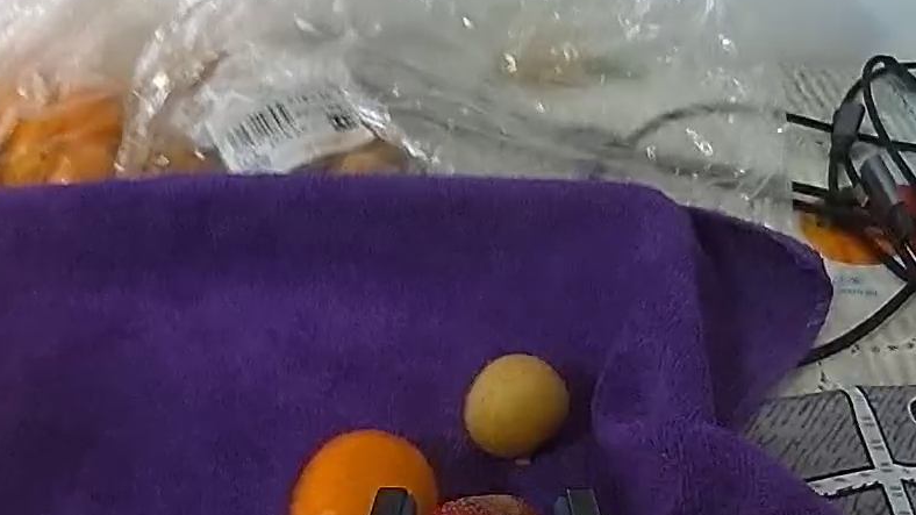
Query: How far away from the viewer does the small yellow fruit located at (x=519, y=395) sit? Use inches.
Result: 6.7 inches.
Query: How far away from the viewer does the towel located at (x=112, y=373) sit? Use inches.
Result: 8.1 inches.
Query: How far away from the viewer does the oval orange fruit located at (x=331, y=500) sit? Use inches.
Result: 5.7 inches.
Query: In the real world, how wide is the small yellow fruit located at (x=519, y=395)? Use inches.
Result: 0.9 inches.
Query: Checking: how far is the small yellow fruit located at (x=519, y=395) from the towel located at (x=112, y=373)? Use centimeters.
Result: 13.1 centimeters.
